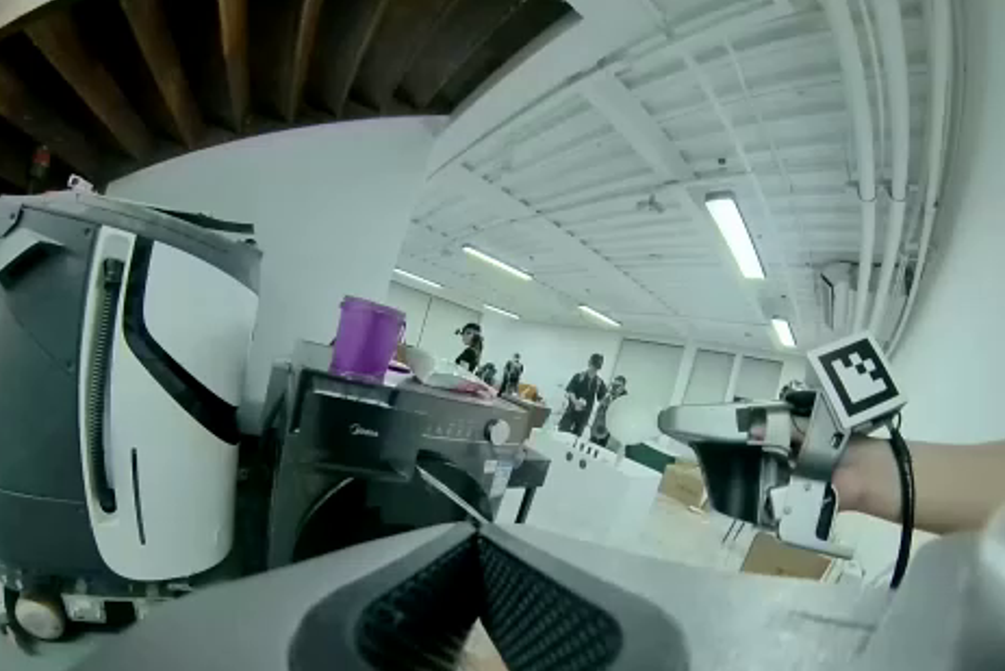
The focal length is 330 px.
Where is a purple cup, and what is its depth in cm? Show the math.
Position in the image: (370, 333)
Opposite edges: (337, 334), (396, 347)
Size in pixels = √((396 - 337)² + (347 - 334)²) = 60 px
Actual size ≈ 14.2 cm
Distance from the camera = focal length × actual size / size in pixels = 330 × 14.2 / 60 = 78.1 cm
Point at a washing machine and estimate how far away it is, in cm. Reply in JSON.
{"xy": [389, 454], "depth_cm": 52.6}
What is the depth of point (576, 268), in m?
4.275
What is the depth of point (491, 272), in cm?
509.1
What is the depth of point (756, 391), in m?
4.379
